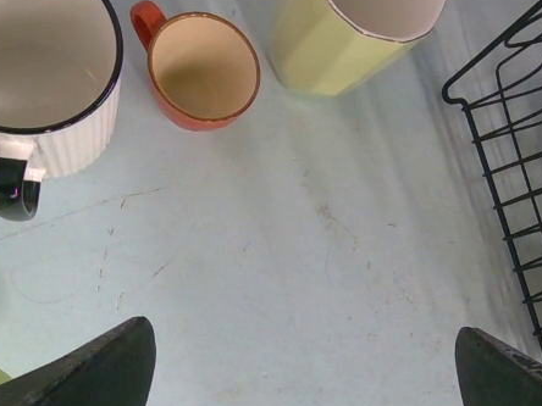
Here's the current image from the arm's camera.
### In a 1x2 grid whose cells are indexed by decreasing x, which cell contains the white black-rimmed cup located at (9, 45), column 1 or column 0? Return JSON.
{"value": "column 1"}

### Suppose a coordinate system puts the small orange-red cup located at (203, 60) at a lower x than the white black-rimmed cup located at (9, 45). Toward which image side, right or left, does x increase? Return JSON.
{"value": "left"}

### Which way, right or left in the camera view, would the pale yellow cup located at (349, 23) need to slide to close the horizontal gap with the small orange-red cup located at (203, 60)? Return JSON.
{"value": "left"}

